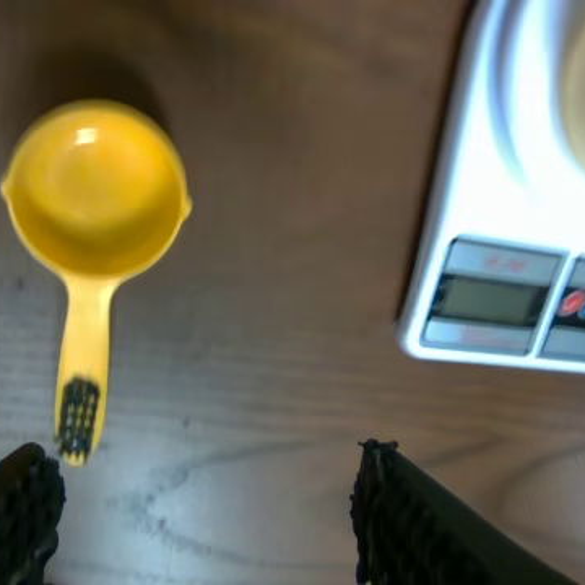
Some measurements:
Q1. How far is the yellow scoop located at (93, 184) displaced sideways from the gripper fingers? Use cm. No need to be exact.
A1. Around 5 cm to the left.

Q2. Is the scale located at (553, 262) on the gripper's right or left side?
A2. Right, judging by the image.

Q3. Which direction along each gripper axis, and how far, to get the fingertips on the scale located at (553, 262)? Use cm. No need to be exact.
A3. Move the gripper 17 cm to the right, 3 cm down and 17 cm forward.

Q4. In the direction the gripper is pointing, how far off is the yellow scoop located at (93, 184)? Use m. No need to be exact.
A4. That'd be 0.14 m.

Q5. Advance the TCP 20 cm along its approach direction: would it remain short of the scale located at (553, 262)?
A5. nope

